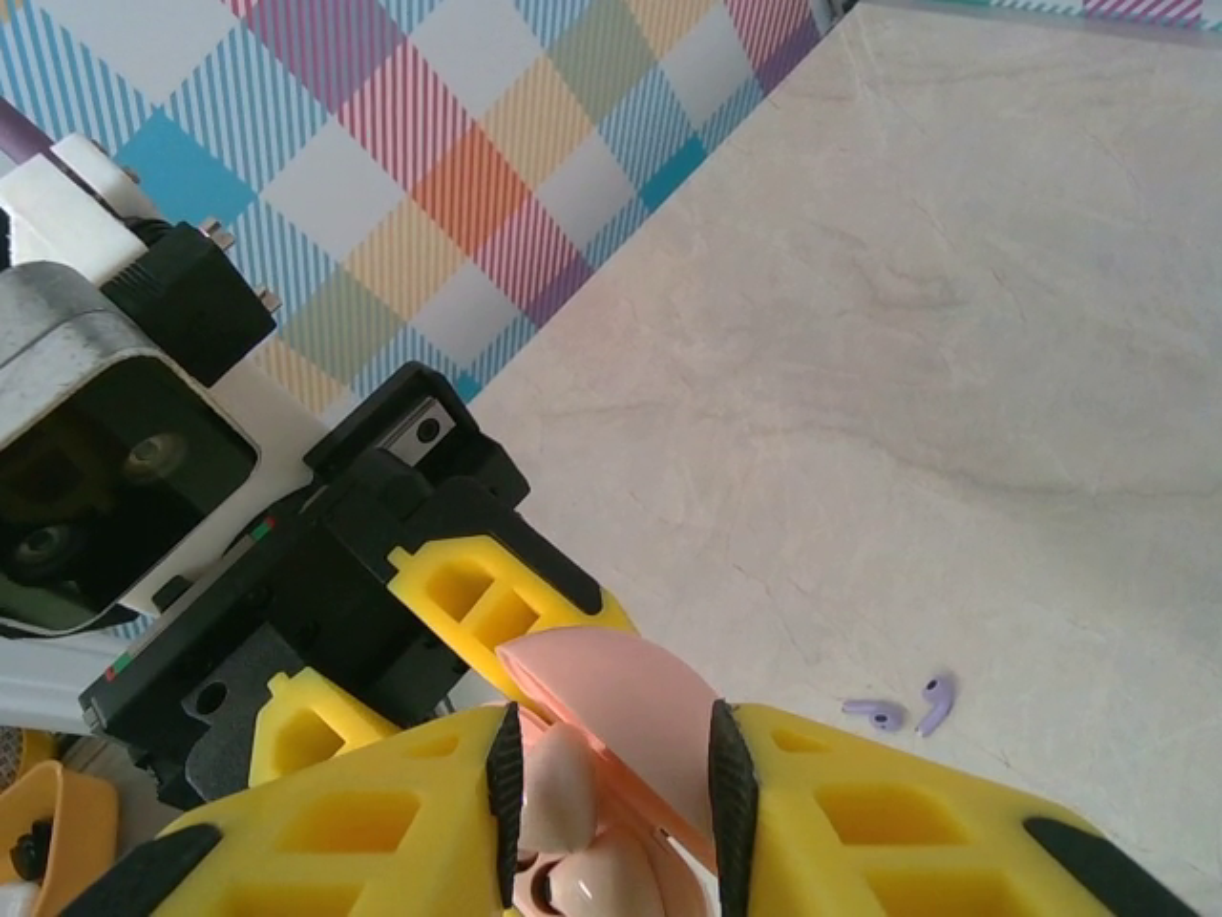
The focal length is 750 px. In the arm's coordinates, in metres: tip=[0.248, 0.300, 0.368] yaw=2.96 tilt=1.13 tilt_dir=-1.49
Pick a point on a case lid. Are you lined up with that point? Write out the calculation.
Case lid: pixel (621, 711)
Spot straight below the gripper: (632, 752)
Offset right in the picture ~ -0.002 m
Offset up in the picture ~ 0.006 m
Picture right, in the arm's axes = (cos(yaw), sin(yaw)) = (cos(2.96), sin(2.96)) = (-0.984, 0.181)
Picture up, in the arm's axes = (-sin(yaw), cos(yaw)) = (-0.181, -0.984)
Move = offset right * picture right + offset up * picture up = -0.002 * (-0.984, 0.181) + 0.006 * (-0.181, -0.984) = (0.001, -0.006) m
Goal = tip + move = (0.248, 0.300) + (0.001, -0.006) = (0.249, 0.294) m
Distance to move = sqrt(0.001**2 + (-0.006)**2) = 0.006 m
Lined up (within 0.02 m)? 0.006 < 0.02, so yes
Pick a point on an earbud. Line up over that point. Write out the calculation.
Earbud: pixel (558, 793)
Spot straight below the gripper: (632, 752)
Offset right in the picture ~ -0.013 m
Offset up in the picture ~ -0.003 m
Picture right, in the arm's axes = (cos(yaw), sin(yaw)) = (cos(2.96), sin(2.96)) = (-0.984, 0.181)
Picture up, in the arm's axes = (-sin(yaw), cos(yaw)) = (-0.181, -0.984)
Move = offset right * picture right + offset up * picture up = -0.013 * (-0.984, 0.181) + (-0.003) * (-0.181, -0.984) = (0.013, 0.001) m
Goal = tip + move = (0.248, 0.300) + (0.013, 0.001) = (0.261, 0.301) m
Distance to move = sqrt(0.013**2 + 0.001**2) = 0.013 m
Lined up to begin with (within 0.02 m)? 0.013 < 0.02, so yes
